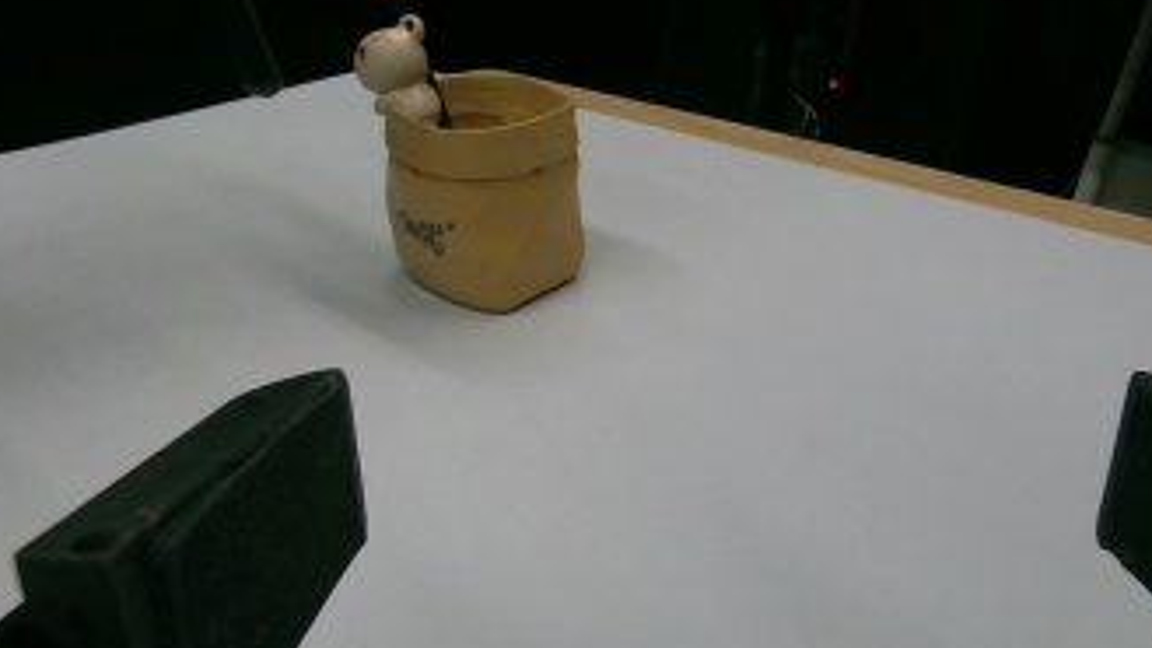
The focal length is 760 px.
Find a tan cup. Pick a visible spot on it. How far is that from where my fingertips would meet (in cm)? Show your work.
Where the fingertips would meet: at (719, 408), depth ~ 11.2 cm
Tan cup: at (484, 176), depth ~ 27.9 cm
Forward = object depth - fingertip depth = 27.9 - 11.2 = 16.7 cm
Right of the fingertips ~ -7.3 cm
Down from the fingertips ~ -7.5 cm
Distance = sqrt(forward**2 + right**2 + down**2) = sqrt(16.7**2 + (-7.3)**2 + (-7.5)**2) = 19.7 cm
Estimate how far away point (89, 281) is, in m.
0.330
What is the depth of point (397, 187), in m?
0.302
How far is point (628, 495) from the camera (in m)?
0.226
